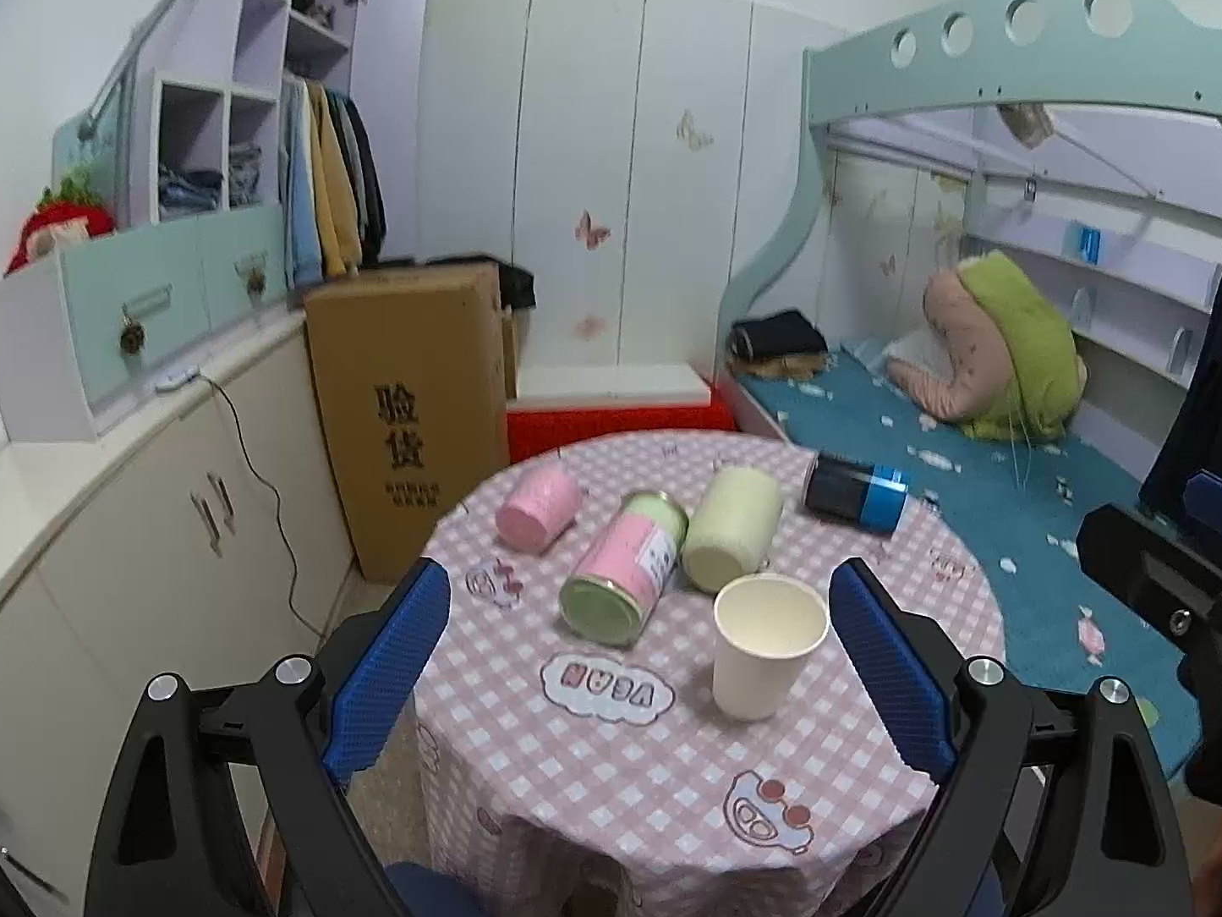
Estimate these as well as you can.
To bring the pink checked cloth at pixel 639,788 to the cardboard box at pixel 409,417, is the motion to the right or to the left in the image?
Left

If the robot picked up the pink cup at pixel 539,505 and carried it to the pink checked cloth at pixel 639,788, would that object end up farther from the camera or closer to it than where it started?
Closer

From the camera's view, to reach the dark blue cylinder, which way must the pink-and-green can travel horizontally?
Right

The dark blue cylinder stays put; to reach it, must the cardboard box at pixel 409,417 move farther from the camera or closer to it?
Closer

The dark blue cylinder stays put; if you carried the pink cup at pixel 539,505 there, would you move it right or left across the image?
Right

